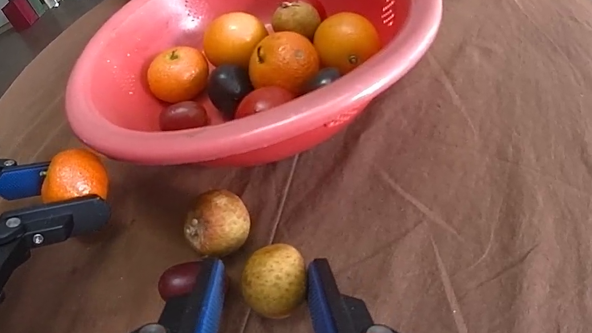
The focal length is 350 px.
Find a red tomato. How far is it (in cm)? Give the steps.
Position in the image: (264, 98)
Edges: (237, 107), (287, 91)
Apparent size = √((287 − 237)² + (107 − 91)²) = 52 px
Actual size ≈ 2.4 cm
Distance = focal length × actual size ÷ apparent size = 350 × 2.4 ÷ 52 = 16.2 cm
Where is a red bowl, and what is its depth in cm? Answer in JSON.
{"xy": [115, 134], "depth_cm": 12.0}
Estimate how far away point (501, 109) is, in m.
0.150
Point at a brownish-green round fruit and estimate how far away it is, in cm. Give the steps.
Position in the image: (274, 278)
Edges: (273, 244), (273, 318)
Apparent size = 318 − 244 = 74 px
Actual size ≈ 2.6 cm
Distance = focal length × actual size ÷ apparent size = 350 × 2.6 ÷ 74 = 12.3 cm
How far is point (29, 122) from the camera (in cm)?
26.9
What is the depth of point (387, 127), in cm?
16.2
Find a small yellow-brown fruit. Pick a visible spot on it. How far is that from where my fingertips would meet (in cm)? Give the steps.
Where the fingertips would meet: at (267, 277), depth ≈ 12.9 cm
Small yellow-brown fruit: at (217, 223), depth ≈ 13.0 cm
Forward = object depth − fingertip depth = 13.0 − 12.9 = 0.1 cm
Right of the fingertips ≈ -1.9 cm
Down from the fingertips ≈ -2.1 cm
Straight-line distance = √(forward² + right² + down²) = √(0.1² + (-1.9)² + (-2.1)²) = 2.8 cm
